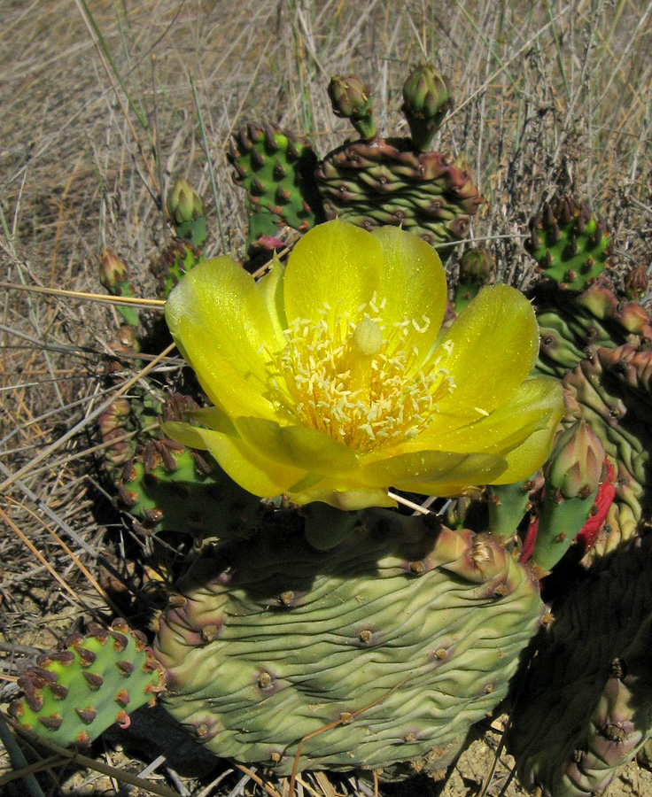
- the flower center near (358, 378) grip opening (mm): 37
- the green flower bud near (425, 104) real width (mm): 12
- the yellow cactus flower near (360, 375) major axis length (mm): 78
